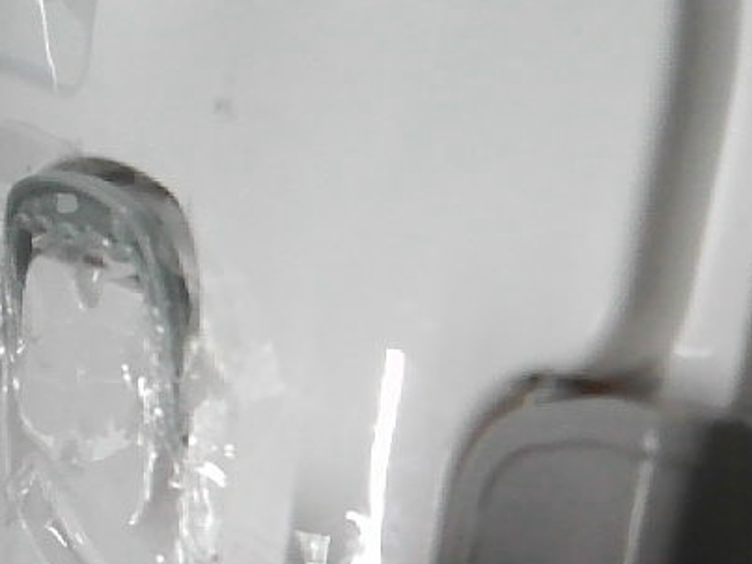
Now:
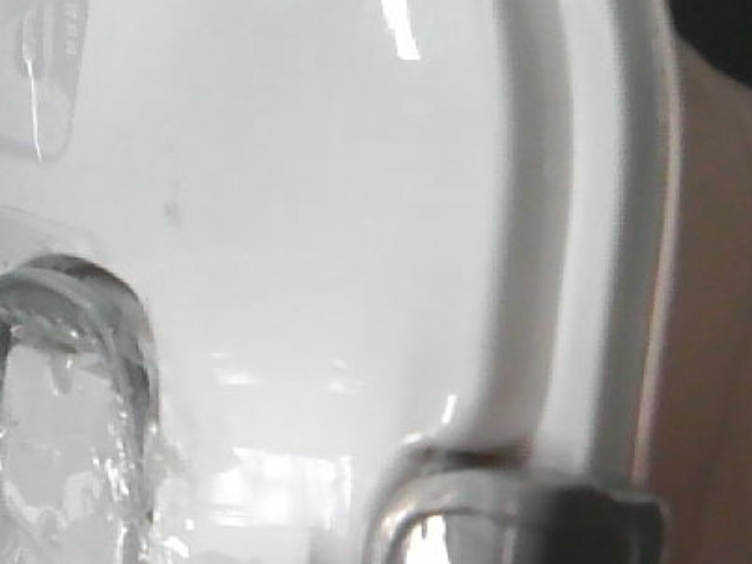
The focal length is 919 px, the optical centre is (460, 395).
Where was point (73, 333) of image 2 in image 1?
[105, 241]
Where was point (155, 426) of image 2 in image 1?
[195, 343]
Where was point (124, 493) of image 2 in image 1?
[157, 415]
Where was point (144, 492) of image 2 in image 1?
[180, 413]
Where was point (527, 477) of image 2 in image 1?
[663, 407]
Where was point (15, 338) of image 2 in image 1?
[37, 250]
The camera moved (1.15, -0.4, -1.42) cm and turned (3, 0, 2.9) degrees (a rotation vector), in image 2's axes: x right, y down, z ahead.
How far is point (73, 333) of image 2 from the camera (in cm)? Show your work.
In image 1: (105, 241)
Lens distortion: small
Without the rotation = (105, 241) rotated by (-3, 0, -2.9) degrees = (101, 308)
Disparity in x = 101 - 73 = 28 px
Pixels from centre = 101 - 460 = -359 px
Depth = (focal length * move right - pixels from centre * move ahead) / disparity = (919 * 1.15 - (-359) * (-1.42)) / 28 = (1056.85 - 509.78) / 28 = 547.07 / 28 = 19.5 cm
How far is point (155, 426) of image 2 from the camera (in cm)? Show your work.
In image 1: (195, 343)
Lens distortion: small
Without the rotation = (195, 343) rotated by (-3, 0, -2.9) degrees = (194, 405)
Disparity in x = 194 - 155 = 39 px
Pixels from centre = 194 - 460 = -266 px
Depth = (focal length * move right - pixels from centre * move ahead) / disparity = (919 * 1.15 - (-266) * (-1.42)) / 39 = (1056.85 - 377.72) / 39 = 679.13 / 39 = 17.4 cm
